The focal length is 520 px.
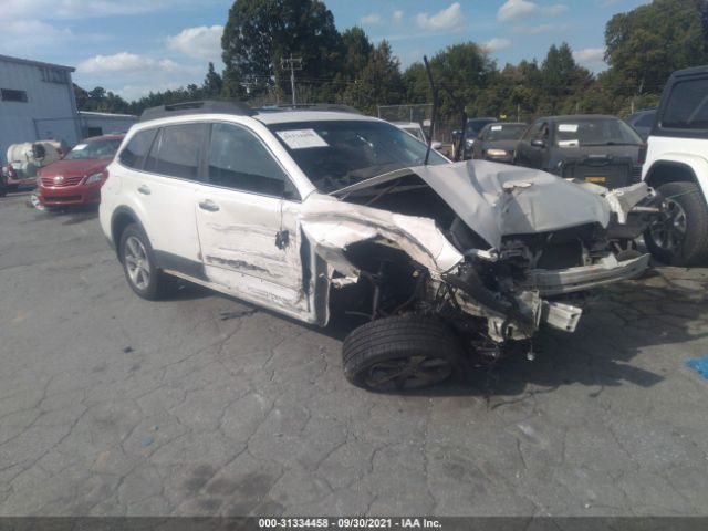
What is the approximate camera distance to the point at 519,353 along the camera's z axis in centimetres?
396

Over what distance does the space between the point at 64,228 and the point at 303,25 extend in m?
52.5

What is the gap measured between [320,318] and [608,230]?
2146 mm

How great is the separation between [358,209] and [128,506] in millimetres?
2093

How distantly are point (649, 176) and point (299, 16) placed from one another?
57.6m

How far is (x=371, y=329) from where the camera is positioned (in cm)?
335

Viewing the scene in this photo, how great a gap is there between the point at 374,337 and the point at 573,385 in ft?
4.63

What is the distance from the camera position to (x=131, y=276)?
18.9 ft

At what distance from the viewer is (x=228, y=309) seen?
5250 millimetres

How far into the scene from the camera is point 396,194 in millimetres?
3877

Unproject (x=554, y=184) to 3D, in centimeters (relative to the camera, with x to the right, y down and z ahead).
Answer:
(144, -58, 374)

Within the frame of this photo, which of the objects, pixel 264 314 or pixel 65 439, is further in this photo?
pixel 264 314

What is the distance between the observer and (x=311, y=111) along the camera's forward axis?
16.3 ft

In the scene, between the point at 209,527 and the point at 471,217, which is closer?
the point at 209,527

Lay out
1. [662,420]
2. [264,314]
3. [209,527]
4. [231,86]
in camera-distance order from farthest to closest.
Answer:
[231,86] > [264,314] > [662,420] > [209,527]

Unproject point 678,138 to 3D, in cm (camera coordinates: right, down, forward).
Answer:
(342, -133, 548)

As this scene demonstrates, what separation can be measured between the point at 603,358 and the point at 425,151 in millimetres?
2425

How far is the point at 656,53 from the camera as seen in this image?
1687 inches

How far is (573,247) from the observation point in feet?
11.8

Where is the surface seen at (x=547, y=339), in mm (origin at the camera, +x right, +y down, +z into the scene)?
(1538, 586, 4148)

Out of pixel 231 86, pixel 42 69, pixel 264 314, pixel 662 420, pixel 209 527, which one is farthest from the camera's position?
pixel 231 86

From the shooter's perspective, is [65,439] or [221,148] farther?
[221,148]

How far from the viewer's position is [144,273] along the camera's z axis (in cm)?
557
